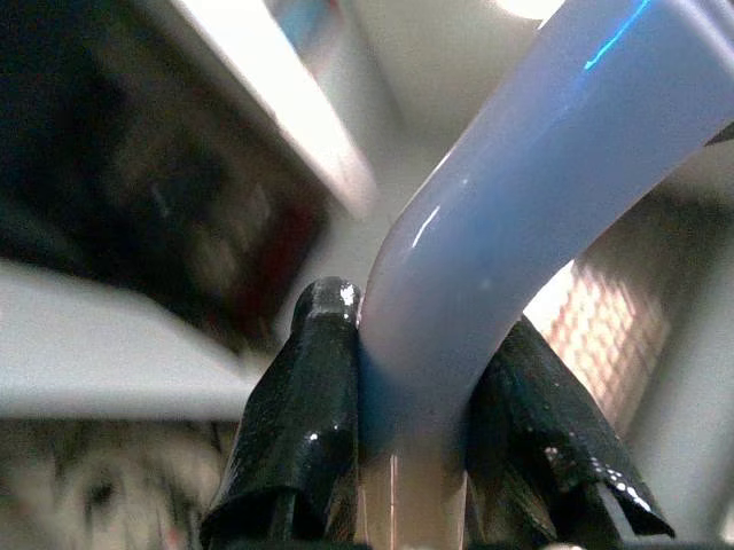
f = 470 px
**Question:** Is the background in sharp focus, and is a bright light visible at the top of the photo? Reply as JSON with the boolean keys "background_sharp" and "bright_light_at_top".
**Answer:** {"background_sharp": false, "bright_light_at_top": true}

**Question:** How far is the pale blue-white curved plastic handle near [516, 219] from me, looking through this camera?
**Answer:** 60 millimetres

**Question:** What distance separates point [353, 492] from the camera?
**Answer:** 59 millimetres

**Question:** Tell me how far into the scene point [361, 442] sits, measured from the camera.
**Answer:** 75 millimetres

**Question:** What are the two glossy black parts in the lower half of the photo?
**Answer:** They look like the fingers of the gripper.

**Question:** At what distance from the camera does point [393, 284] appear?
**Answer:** 65 millimetres

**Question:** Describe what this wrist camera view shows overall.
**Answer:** Two shiny black gripper fingers sit on either side of a smooth, pale bluish object that bends and extends toward the upper right. Behind them is a blurry, tilted indoor scene with pale surfaces, a dark area on the left and a bright light at the top.

